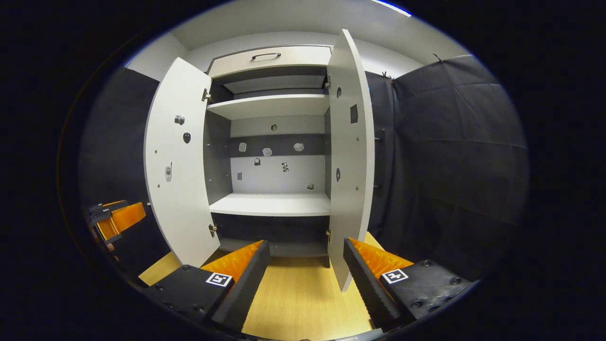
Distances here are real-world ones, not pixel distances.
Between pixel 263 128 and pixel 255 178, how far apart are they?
30.0 cm

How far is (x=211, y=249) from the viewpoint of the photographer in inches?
18.39

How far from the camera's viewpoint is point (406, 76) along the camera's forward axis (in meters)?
0.722

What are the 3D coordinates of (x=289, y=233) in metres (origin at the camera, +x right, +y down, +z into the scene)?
(-0.072, 0.327, 0.683)

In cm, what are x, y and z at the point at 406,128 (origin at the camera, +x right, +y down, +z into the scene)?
(72.4, -36.6, 84.8)

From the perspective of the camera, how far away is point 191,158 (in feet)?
1.374

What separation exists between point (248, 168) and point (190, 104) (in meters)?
0.474

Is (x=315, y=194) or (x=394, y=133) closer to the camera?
(x=315, y=194)

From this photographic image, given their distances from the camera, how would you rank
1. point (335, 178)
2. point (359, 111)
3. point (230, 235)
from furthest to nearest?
point (230, 235)
point (335, 178)
point (359, 111)

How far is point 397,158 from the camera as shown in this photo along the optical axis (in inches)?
37.74

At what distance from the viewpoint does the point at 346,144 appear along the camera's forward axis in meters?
0.324

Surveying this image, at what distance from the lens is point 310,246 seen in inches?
22.84

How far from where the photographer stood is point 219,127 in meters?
0.602

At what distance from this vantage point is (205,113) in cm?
47.2

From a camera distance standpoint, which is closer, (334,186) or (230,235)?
(334,186)

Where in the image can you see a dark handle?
(265,55)

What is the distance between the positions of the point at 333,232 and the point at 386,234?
0.878m

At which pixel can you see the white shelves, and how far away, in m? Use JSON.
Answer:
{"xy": [272, 203], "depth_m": 0.612}

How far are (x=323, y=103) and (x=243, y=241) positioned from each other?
761mm
